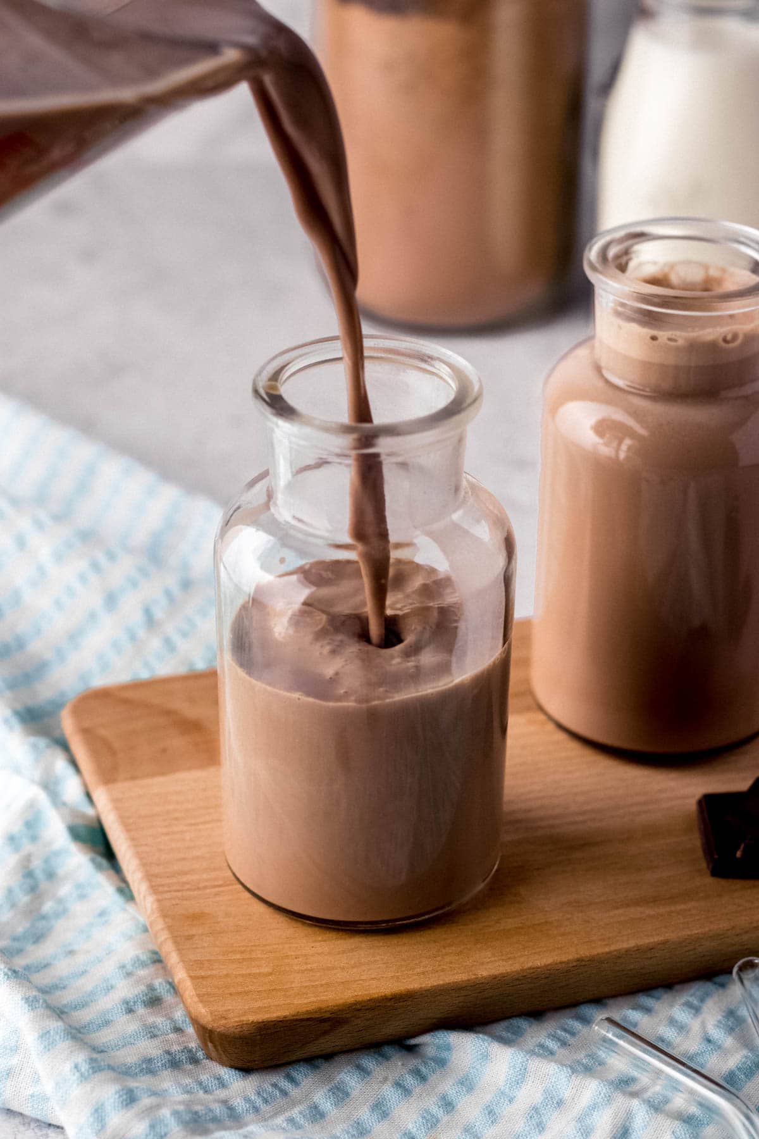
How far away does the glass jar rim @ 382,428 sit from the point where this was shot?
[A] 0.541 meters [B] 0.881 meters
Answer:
A
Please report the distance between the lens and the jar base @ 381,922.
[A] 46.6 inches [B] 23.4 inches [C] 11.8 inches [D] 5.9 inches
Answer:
B
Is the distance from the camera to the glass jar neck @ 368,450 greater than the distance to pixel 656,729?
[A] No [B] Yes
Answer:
A
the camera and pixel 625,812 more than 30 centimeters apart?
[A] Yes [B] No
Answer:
A
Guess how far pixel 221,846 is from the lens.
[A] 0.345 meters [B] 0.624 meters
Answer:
B
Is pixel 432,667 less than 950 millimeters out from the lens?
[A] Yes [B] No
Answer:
A
